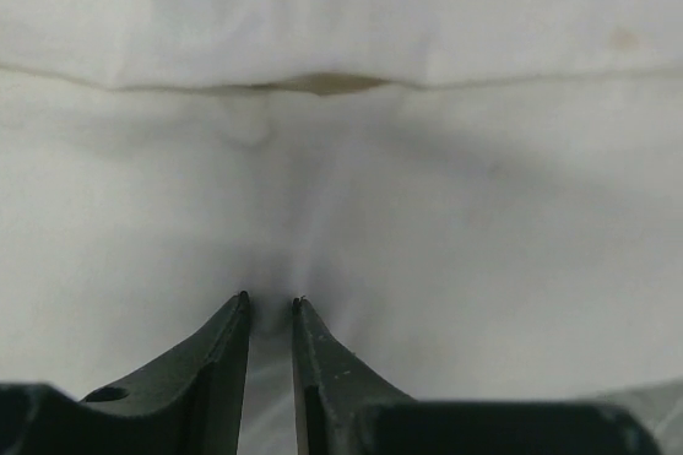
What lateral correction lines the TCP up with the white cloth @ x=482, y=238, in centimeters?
7.3 cm right, approximately.
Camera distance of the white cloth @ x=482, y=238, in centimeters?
16.6 cm, roughly.
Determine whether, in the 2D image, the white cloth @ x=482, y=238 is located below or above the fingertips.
In the 2D image, the white cloth @ x=482, y=238 is above the fingertips.
